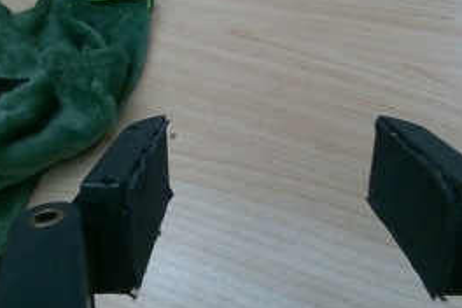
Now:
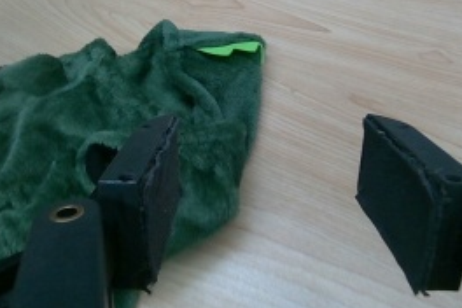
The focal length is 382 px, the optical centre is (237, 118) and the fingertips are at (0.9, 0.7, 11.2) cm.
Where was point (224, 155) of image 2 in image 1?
[102, 72]
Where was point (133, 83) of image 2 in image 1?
[27, 33]
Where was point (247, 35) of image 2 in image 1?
out of view
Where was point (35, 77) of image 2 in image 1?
out of view
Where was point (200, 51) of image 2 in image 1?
[89, 0]
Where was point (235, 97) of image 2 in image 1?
[121, 34]
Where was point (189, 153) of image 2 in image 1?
[73, 77]
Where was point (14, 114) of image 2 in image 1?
out of view
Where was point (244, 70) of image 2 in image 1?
[129, 12]
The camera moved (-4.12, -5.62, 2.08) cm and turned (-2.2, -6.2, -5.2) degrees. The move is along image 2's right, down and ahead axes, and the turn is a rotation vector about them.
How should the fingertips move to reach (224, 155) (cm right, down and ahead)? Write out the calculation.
Same point in image 1: (102, 72)
Lens distortion: small
With the camera's turn undone = (102, 72) rotated by (2.2, 6.2, 5.2) degrees = (151, 49)
Parallax in y = 49 - 155 = -106 px
Pixels from centre = 49 - 118 = -69 px
Depth = (focal length * move down - pixels from centre * move ahead) / parallax = (382 * (-5.62) - (-69) * 2.08) / (-106) = (-2146.84 - (-143.52)) / (-106) = -2003.32 / (-106) = 18.9 cm
Right of the camera = (x - centre x) * depth / focal length = (224 - 237) * 18.9 / 382 = -0.6 cm
Down from the camera = (y - centre y) * depth / focal length = (155 - 118) * 18.9 / 382 = 1.8 cm
From the fingertips = (right, down, depth) - fingertips = (-0.6, 1.8, 18.9) - (0.9, 0.7, 11.2) = (-1.5, 1.1, 7.7) cm
Between the fingers? no
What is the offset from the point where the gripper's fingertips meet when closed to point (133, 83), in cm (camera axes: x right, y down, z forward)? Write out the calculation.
Same point in image 1: (27, 33)
Lens distortion: small
With the camera's turn undone = (27, 33) rotated by (2.2, 6.2, 5.2) degrees = (85, 6)
Parallax in y = 6 - 83 = -77 px
Pixels from centre = 6 - 118 = -112 px
Depth = (focal length * move down - pixels from centre * move ahead) / parallax = (382 * (-5.62) - (-112) * 2.08) / (-77) = (-2146.84 - (-232.96)) / (-77) = -1913.88 / (-77) = 24.9 cm
Right of the camera = (x - centre x) * depth / focal length = (133 - 237) * 24.9 / 382 = -6.8 cm
Down from the camera = (y - centre y) * depth / focal length = (83 - 118) * 24.9 / 382 = -2.3 cm
From the fingertips = (right, down, depth) - fingertips = (-6.8, -2.3, 24.9) - (0.9, 0.7, 11.2) = (-7.7, -3.0, 13.7) cm
Between the fingers? no
